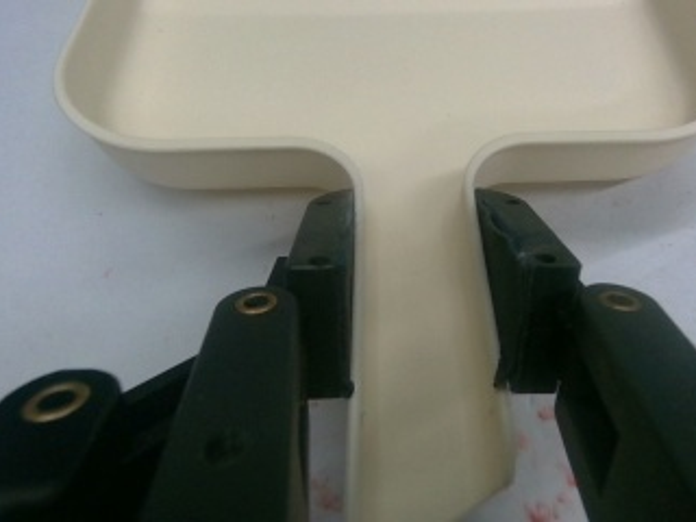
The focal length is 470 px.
Pixel (53, 209) appears at a camera distance of 0.145m.
Along the camera's viewing axis, pixel (407, 75) is 0.140m out.
In camera coordinates, pixel (129, 257) has a depth of 0.136m.
Relative to the camera, pixel (549, 129) sits at a depth of 0.127m.
